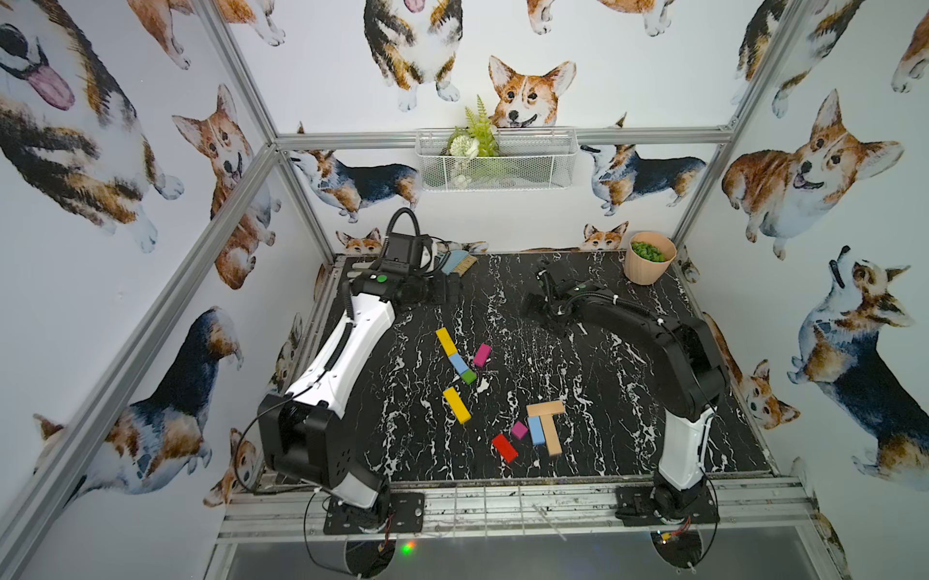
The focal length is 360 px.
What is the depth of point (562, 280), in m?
0.775
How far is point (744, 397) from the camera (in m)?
0.962
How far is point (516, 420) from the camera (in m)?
0.877
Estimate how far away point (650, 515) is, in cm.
74.3
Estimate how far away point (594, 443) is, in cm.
84.5
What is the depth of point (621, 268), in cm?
120.3
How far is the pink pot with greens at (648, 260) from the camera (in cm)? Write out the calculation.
Edge pixels: (641, 286), (656, 234)
Actual size ~ 17.0 cm
Apparent size = sqrt((656 - 641)**2 + (286 - 234)**2) = 54 px
Distance = focal length * actual size / apparent size = 360 * 17.0 / 54 = 113.3 cm
